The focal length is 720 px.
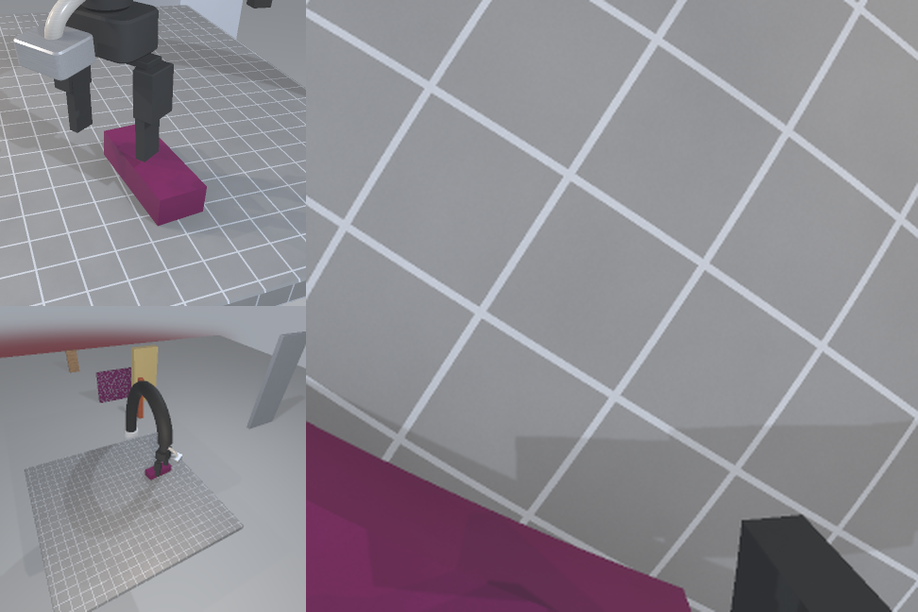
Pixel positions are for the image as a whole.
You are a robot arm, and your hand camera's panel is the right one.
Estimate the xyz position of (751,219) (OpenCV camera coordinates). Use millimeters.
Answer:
(32, -19, 159)

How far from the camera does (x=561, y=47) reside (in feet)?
0.485

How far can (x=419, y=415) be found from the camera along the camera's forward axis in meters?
0.159

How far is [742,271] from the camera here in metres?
0.161

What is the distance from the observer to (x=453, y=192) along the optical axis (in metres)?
0.151

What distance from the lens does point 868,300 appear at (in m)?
0.166

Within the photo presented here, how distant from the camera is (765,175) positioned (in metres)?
0.158

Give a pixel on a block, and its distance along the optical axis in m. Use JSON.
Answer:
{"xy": [382, 569], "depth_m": 0.130}

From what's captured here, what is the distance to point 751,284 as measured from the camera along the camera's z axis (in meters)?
0.162

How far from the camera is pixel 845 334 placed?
0.548 feet
